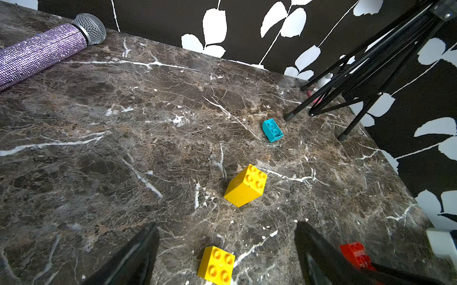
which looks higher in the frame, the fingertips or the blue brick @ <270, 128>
The blue brick @ <270, 128>.
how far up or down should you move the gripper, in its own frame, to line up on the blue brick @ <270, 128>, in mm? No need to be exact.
Down by 64 millimetres.
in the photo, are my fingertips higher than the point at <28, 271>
Yes.
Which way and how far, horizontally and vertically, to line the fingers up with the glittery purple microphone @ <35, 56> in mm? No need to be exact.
Left by 293 millimetres, up by 82 millimetres.
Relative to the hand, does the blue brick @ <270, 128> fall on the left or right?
Right.
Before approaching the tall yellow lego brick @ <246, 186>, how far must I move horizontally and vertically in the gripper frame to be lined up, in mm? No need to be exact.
Right by 31 millimetres, down by 67 millimetres.
